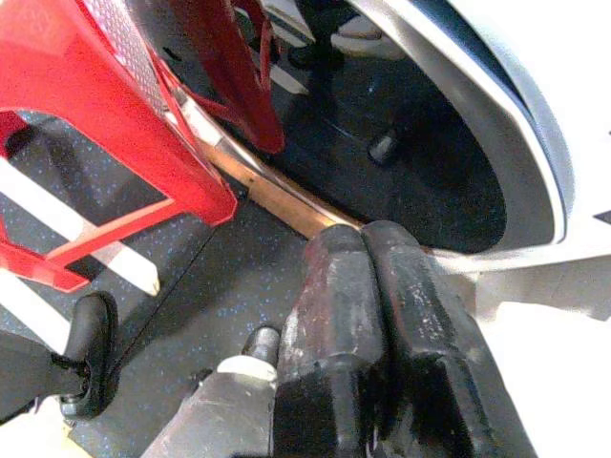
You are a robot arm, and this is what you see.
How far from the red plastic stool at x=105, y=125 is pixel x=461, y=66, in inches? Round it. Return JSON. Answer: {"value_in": 12}
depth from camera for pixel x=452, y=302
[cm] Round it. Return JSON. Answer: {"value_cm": 6}
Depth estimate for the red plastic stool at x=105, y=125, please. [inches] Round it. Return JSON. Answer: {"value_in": 14}
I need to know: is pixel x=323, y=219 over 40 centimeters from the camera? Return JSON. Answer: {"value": true}
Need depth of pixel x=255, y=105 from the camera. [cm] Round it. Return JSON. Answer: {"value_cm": 50}
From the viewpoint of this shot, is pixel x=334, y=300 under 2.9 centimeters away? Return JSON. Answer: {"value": false}
